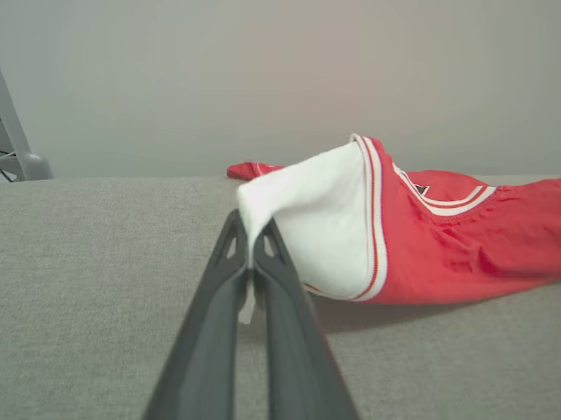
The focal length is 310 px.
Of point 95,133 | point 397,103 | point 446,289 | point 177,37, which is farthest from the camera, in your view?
point 397,103

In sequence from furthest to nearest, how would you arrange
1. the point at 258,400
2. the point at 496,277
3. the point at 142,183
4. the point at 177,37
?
the point at 177,37 > the point at 142,183 > the point at 496,277 > the point at 258,400

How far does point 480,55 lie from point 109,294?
0.652 meters

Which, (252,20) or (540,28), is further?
(540,28)

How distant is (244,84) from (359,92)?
7.90 inches

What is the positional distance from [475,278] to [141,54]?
49.1 cm

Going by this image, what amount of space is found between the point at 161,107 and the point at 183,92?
46 millimetres

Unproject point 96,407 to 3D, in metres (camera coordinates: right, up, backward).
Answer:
(-0.100, -0.109, -0.157)

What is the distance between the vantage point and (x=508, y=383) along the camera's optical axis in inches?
8.61

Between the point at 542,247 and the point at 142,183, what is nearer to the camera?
the point at 542,247

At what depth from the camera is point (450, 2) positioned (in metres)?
0.472

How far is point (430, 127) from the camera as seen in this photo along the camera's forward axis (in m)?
0.627

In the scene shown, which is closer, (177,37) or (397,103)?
(177,37)

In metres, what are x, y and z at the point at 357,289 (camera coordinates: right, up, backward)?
(0.039, -0.041, -0.169)

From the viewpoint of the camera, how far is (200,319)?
0.064 meters

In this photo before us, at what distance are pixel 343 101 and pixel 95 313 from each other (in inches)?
19.68

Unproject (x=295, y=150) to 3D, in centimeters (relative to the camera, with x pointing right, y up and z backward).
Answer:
(2.7, 11.7, -59.9)

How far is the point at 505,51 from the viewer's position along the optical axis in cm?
54.6

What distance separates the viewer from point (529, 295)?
28.3 cm

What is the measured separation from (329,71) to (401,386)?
0.454 m

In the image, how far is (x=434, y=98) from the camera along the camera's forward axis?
0.584 metres

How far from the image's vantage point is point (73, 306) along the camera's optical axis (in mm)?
196

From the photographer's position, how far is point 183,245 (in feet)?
0.832
